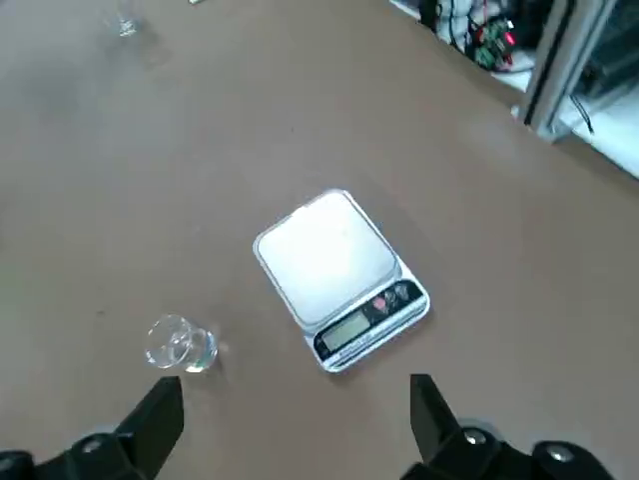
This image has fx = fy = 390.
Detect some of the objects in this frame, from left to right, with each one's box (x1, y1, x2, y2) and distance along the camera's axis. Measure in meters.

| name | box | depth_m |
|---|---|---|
| clear glass cup | [146, 314, 218, 373] | 0.453 |
| silver digital scale | [254, 190, 430, 372] | 0.450 |

